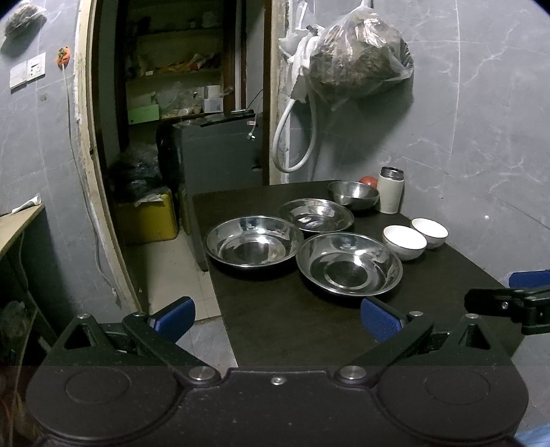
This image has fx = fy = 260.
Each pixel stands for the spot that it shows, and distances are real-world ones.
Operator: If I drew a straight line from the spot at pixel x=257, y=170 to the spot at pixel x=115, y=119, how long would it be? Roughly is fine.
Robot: My estimate is 1.3 m.
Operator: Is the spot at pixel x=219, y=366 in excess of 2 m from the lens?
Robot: no
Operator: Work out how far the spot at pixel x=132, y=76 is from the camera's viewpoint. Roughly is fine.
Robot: The camera is 1.5 m from the spot at pixel x=132, y=76.
